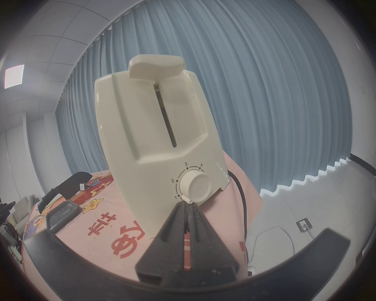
From this vantage point, how far off is the point at 194,155, in inches? No need to be exact. Just the number.
=> 4
What distance is the point at 206,187 from the camera at, in inches? No need to be exact. Just the number.
=> 4
Which has the lower depth value, the lever at 156,67 or the point at 175,153?
=> lever at 156,67
Report the depth value at the point at 145,192. Measure in inches. No need to be exact. Just the number.
=> 3
